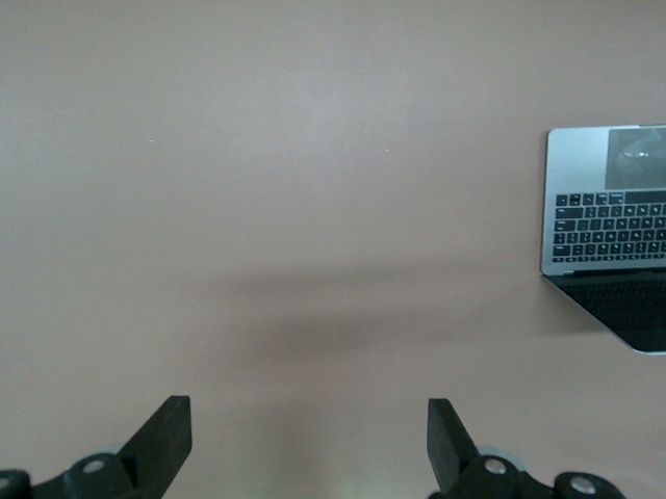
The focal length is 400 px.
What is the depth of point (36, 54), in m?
0.54
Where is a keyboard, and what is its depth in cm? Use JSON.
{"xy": [599, 226], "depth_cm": 58.3}
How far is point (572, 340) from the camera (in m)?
0.62
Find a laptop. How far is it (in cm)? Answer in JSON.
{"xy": [605, 200], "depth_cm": 57.6}
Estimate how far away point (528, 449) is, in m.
0.65
